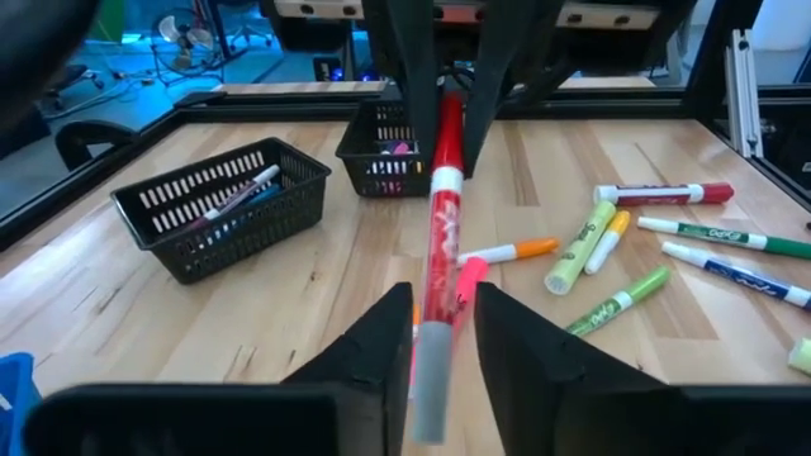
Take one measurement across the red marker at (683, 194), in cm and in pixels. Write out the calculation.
True size ≈ 12.3 cm
Edge pixels: (594, 196), (732, 193)
Apparent size = sqrt((732 - 594)^2 + (196 - 193)^2) = 138 px
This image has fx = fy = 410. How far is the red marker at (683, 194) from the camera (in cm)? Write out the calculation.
Distance from the camera = focal length * true size / apparent size = 410 * 12.3 / 138 = 36.5 cm
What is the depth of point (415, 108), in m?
0.156
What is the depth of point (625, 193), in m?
0.370
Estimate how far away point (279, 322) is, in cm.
28.7
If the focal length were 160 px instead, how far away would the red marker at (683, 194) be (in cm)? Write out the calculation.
Distance from the camera = focal length * true size / apparent size = 160 * 12.3 / 138 = 14.3 cm
